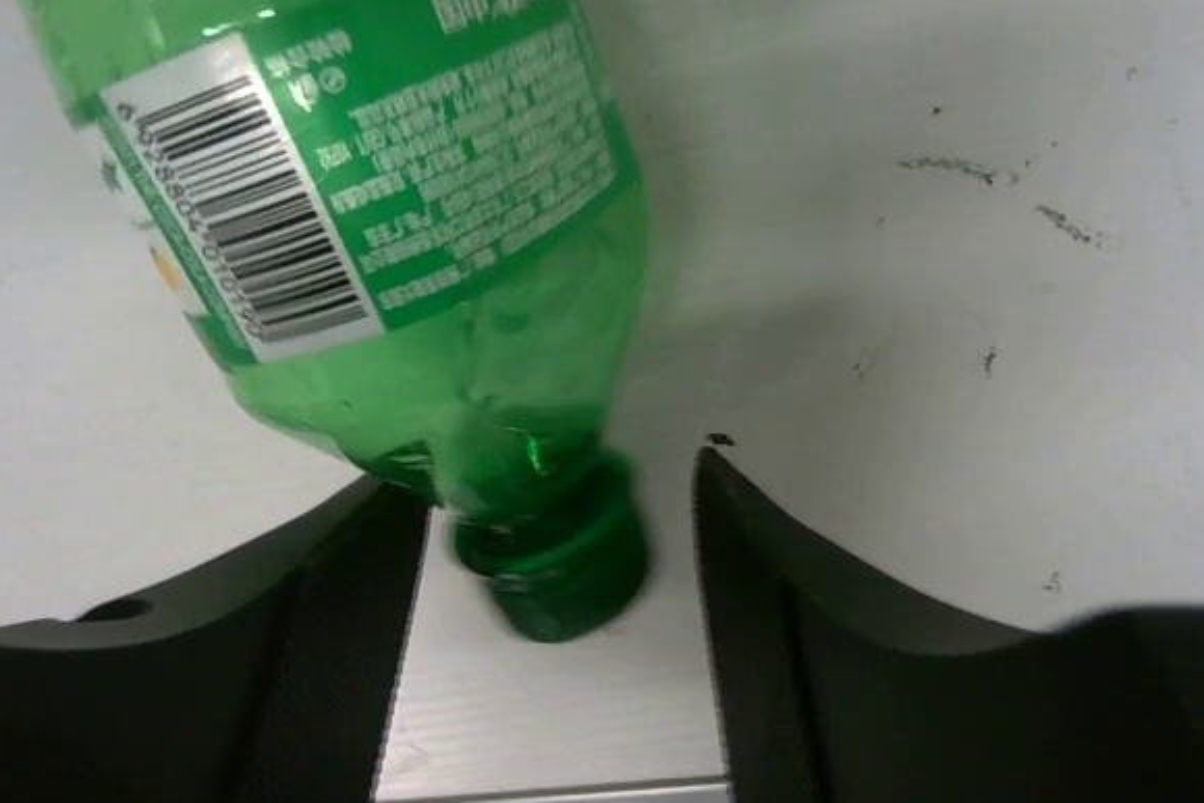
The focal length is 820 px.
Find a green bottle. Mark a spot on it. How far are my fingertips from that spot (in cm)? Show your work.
Where the fingertips would meet: at (559, 466), depth ≈ 14.9 cm
Green bottle: at (333, 84), depth ≈ 7.5 cm
Forward = object depth − fingertip depth = 7.5 − 14.9 = -7.4 cm
Right of the fingertips ≈ -1.8 cm
Down from the fingertips ≈ -4.4 cm
Distance = √(forward² + right² + down²) = √((-7.4)² + (-1.8)² + (-4.4)²) = 8.8 cm
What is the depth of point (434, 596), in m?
0.186
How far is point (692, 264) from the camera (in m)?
0.142
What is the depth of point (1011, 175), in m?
0.129
